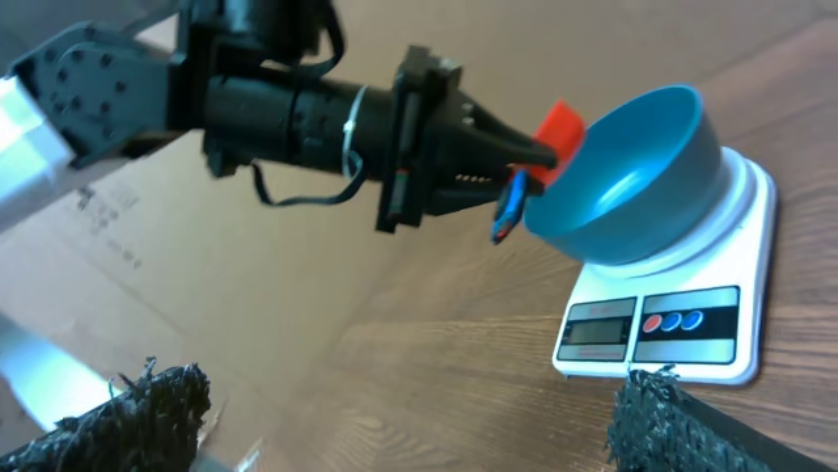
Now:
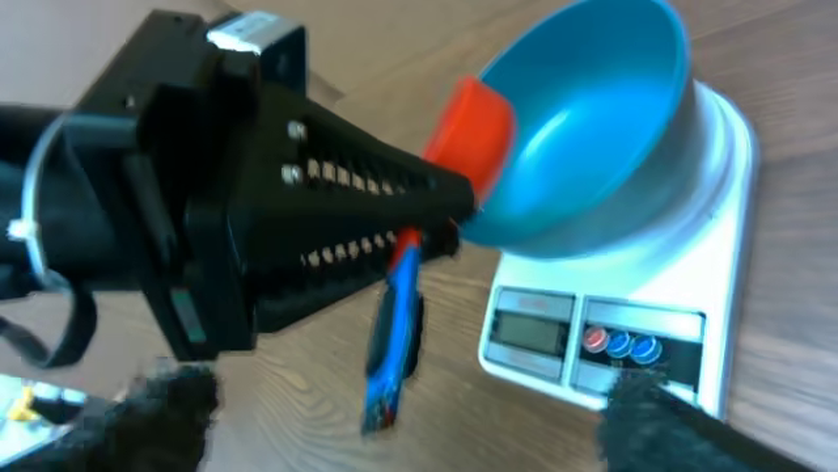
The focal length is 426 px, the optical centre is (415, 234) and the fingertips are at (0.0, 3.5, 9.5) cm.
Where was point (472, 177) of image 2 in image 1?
[556, 148]
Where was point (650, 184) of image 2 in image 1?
[683, 189]
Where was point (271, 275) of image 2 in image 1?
[451, 174]
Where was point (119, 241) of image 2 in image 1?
[392, 136]
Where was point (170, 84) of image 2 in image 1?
[431, 68]
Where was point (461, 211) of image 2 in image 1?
[549, 163]
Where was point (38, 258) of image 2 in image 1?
[347, 142]
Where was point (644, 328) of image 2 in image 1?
[692, 306]
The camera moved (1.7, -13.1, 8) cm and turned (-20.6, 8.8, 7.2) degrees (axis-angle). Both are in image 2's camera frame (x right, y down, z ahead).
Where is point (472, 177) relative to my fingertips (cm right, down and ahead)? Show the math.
In image 1: (556, 148)
Lens distortion: small
Corrected for the turn = (556, 148) rotated by (20.6, -8.8, -7.2) degrees = (479, -41)
Disparity in y = -41 - 177 = -218 px
Pixels from centre = -41 - 234 = -275 px
Depth = (focal length * move down - pixels from centre * move ahead) / disparity = (426 * (-13.1) - (-275) * 8) / (-218) = (-5580.6 - (-2200)) / (-218) = -3380.6 / (-218) = 15.5 cm
Right of the camera = (x - centre x) * depth / focal length = (472 - 415) * 15.5 / 426 = 2.1 cm
Down from the camera = (y - centre y) * depth / focal length = (177 - 234) * 15.5 / 426 = -2.1 cm
Offset = (right, down, depth) - fingertips = (2.1, -2.1, 15.5) - (0.0, 3.5, 9.5) = (2.1, -5.6, 6.0) cm
Between the fingers? no
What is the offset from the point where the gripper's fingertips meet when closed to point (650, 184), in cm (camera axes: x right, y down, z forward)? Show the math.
In image 1: (683, 189)
Lens distortion: small
Corrected for the turn = (683, 189) rotated by (20.6, -8.8, -7.2) degrees = (607, 0)
Disparity in y = 0 - 184 = -184 px
Pixels from centre = 0 - 234 = -234 px
Depth = (focal length * move down - pixels from centre * move ahead) / disparity = (426 * (-13.1) - (-234) * 8) / (-184) = (-5580.6 - (-1872)) / (-184) = -3708.6 / (-184) = 20.2 cm
Right of the camera = (x - centre x) * depth / focal length = (650 - 415) * 20.2 / 426 = 11.1 cm
Down from the camera = (y - centre y) * depth / focal length = (184 - 234) * 20.2 / 426 = -2.4 cm
Offset = (right, down, depth) - fingertips = (11.1, -2.4, 20.2) - (0.0, 3.5, 9.5) = (11.1, -5.9, 10.7) cm
Between the fingers? no
